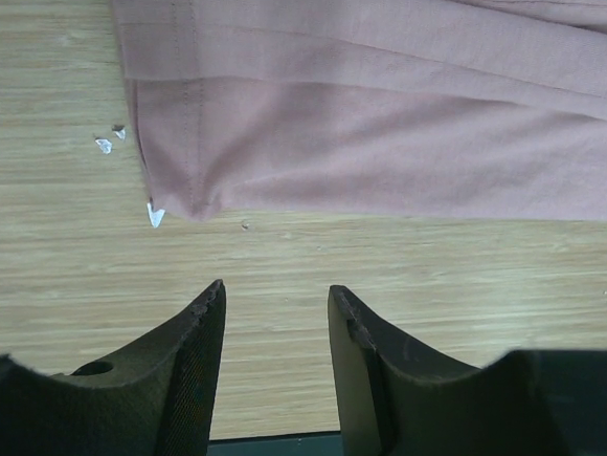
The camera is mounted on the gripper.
Query: In normalised coordinates running from -1 at the left edge to +1 at the right edge, is the pink cloth at 453,100's horizontal coordinate positive or negative?
Result: positive
Query: In a horizontally flipped, selfie-style version of this photo, is the white scrap at 156,215 on the left or right?
Result: right
Query: Want the white scrap at 156,215 closer to the image centre? Push it from which side, left or right?
Result: left
